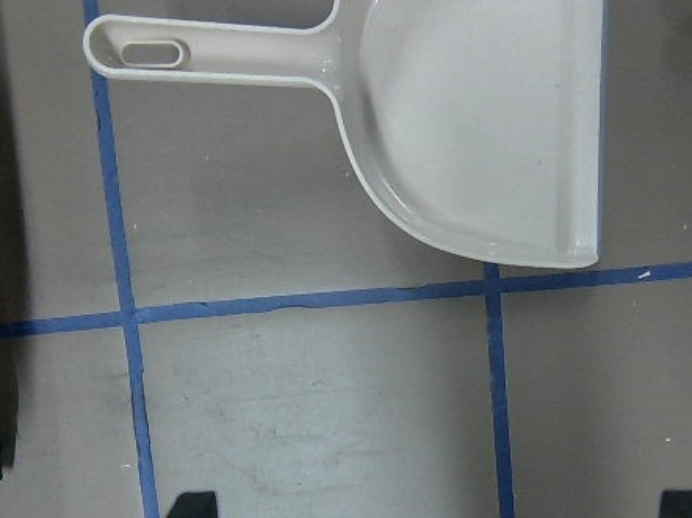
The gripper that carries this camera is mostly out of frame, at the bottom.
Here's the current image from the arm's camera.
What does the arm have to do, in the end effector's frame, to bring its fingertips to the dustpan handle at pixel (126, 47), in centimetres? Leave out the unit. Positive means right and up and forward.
[-15.2, 13.1, 24.9]
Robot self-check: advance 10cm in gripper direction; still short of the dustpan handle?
Yes
